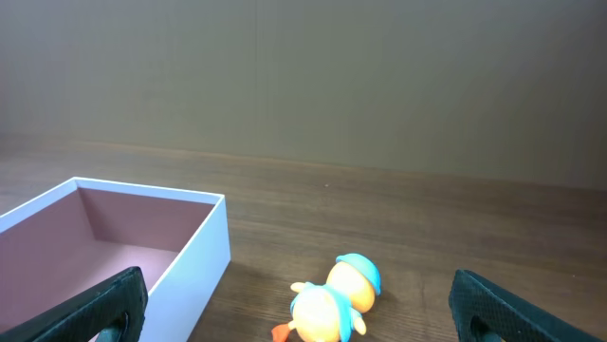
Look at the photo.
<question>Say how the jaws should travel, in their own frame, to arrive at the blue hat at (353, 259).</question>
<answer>5.2 centimeters to the right, 14.1 centimeters down, 17.4 centimeters forward.</answer>
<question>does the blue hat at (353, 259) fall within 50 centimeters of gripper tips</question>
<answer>Yes.</answer>
